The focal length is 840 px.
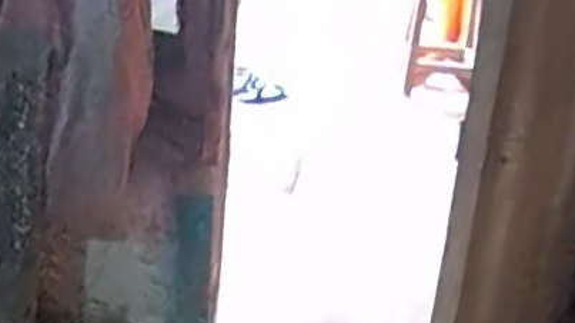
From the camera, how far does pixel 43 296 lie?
6.041 ft

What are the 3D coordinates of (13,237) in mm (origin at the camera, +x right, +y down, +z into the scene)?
(-573, 160, 1725)

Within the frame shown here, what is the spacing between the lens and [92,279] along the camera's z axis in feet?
6.401

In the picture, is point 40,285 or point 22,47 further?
point 40,285

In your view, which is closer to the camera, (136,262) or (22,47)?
(22,47)

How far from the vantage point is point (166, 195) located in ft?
5.927

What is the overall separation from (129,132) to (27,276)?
0.432m

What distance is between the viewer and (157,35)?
1.606 metres

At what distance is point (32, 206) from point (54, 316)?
0.994 feet

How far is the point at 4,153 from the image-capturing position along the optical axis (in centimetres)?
163.8

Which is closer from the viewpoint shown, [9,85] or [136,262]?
[9,85]

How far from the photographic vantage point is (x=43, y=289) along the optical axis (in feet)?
6.002

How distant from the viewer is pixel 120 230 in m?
1.858

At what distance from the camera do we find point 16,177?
1.665 meters

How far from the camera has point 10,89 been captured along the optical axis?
1.580 meters

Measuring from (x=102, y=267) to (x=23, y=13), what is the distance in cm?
65.9

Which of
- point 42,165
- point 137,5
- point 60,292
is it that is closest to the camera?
point 137,5

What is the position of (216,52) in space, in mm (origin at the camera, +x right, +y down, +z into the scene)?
(-137, -210, 1608)

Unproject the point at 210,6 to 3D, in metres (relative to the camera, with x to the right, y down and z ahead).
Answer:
(-0.142, -0.285, 1.541)

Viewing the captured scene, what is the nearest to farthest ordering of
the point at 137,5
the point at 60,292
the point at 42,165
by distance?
the point at 137,5
the point at 42,165
the point at 60,292

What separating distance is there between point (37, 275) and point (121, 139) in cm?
40.4

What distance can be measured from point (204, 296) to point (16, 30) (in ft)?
2.372

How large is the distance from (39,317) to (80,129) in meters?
0.469
